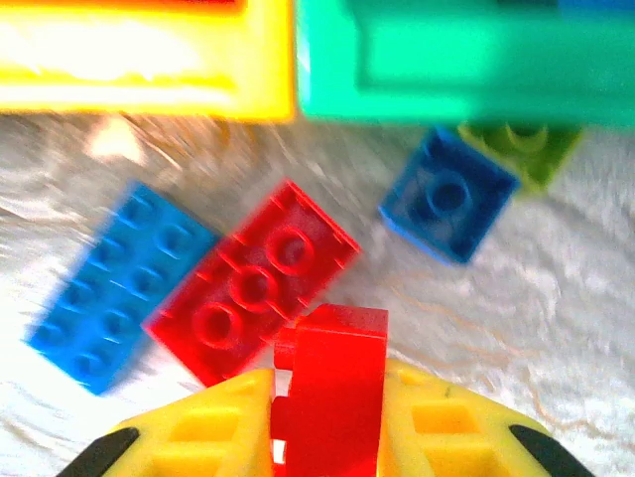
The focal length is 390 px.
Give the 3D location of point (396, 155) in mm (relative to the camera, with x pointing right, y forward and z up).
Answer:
(28, 142, 30)

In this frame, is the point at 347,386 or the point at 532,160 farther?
the point at 532,160

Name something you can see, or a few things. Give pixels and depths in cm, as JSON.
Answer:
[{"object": "red brick", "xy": [253, 277], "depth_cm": 12.2}, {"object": "lime green brick", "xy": [521, 150], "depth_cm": 11.9}, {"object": "small dark blue brick", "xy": [447, 196], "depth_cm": 12.2}, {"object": "long blue brick", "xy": [119, 284], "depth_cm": 12.2}]

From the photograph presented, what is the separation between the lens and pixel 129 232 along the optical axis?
0.123m

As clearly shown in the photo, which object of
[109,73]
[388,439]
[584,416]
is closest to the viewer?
[388,439]

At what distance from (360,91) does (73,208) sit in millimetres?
115

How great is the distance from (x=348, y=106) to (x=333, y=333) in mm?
62

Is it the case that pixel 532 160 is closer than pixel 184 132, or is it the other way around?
pixel 532 160

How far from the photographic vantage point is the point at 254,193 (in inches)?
5.63

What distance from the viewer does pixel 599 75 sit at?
98 millimetres

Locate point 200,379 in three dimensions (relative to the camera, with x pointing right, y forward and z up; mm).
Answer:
(-36, 117, -42)

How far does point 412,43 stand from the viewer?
9.6cm

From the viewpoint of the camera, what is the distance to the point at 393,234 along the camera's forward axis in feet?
0.460

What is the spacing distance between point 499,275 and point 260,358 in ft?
0.295

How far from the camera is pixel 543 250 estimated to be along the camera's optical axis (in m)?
0.138

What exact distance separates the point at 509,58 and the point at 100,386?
0.495 ft

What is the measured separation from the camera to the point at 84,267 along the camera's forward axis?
0.404 feet

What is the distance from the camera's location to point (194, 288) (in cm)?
12.1
